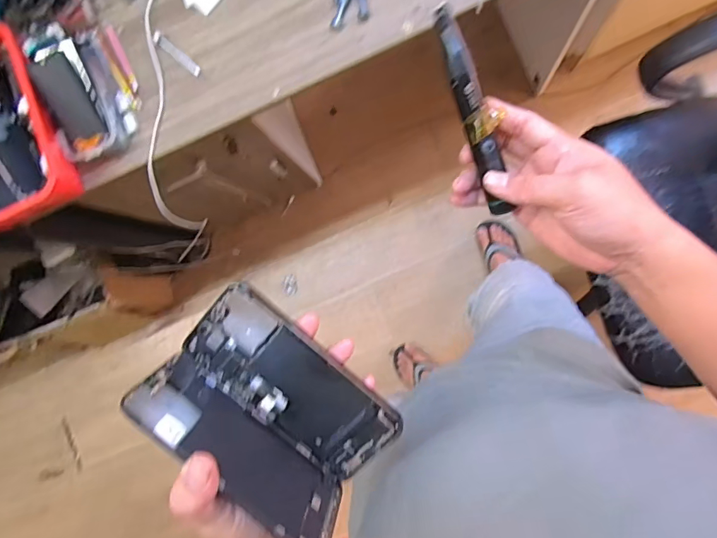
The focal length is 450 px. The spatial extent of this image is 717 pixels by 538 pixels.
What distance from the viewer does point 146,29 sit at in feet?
2.484

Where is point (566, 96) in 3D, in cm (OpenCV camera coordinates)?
(65.8, -54.4, 142.6)

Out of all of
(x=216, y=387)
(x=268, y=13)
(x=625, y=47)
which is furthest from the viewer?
(x=625, y=47)

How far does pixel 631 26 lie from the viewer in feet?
4.304

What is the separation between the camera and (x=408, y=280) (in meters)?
1.396

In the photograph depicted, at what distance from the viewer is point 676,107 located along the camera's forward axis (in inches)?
34.96

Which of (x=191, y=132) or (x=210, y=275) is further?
(x=210, y=275)

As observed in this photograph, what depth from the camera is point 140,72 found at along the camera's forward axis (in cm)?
77.0

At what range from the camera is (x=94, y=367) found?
61.44 inches

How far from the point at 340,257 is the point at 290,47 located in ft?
2.619

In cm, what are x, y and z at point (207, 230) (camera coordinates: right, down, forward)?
(-50.0, -12.8, 149.2)

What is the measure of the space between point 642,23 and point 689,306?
1.321m

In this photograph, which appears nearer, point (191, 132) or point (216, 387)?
point (216, 387)

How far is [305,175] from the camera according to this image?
4.205 feet

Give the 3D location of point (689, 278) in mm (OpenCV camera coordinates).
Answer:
(239, 7, 326)

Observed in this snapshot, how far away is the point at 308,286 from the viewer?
1468 mm

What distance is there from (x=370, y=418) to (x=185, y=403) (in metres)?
0.126

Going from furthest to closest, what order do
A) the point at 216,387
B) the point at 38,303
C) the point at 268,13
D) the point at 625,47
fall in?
the point at 625,47 → the point at 38,303 → the point at 268,13 → the point at 216,387

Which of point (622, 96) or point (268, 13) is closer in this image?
point (268, 13)

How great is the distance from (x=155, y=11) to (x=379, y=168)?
75.1 cm

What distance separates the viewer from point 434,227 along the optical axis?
4.446ft

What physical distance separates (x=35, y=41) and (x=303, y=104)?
779mm

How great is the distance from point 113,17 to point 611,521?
3.122ft
